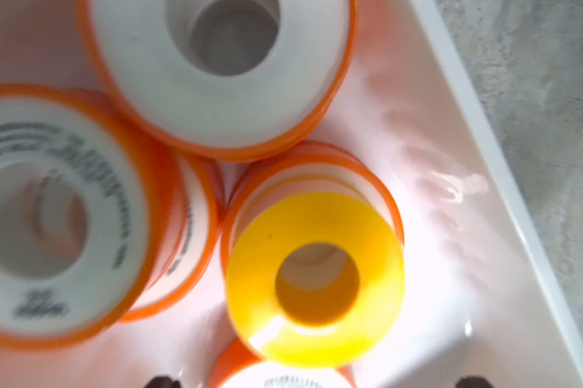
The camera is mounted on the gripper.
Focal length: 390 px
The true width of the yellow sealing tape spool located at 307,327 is 5.8 cm.
